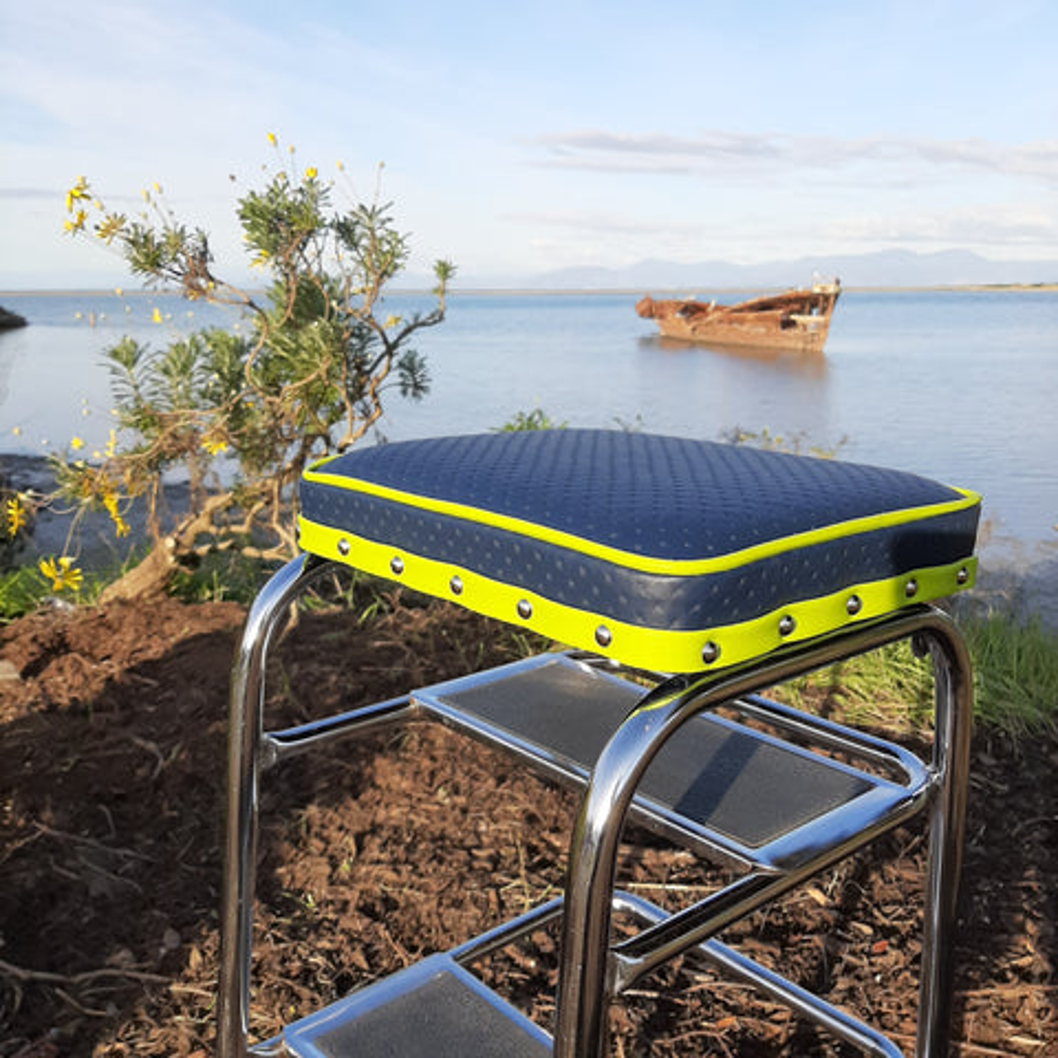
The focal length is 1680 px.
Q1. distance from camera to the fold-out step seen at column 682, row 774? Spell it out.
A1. One hundred twenty-three centimetres

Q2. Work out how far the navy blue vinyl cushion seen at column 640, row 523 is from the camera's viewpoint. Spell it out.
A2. Ninety-four centimetres

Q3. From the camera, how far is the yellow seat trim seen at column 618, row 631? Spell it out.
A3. Ninety-three centimetres

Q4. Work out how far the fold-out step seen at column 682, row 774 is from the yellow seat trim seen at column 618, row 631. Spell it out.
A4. Thirty-three centimetres

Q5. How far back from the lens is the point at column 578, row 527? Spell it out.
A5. Ninety-five centimetres

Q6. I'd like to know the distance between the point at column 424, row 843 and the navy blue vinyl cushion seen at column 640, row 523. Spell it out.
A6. Seventy-eight centimetres

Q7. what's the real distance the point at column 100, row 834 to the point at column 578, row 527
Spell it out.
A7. Eighty-eight centimetres

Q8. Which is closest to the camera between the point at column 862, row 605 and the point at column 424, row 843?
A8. The point at column 862, row 605

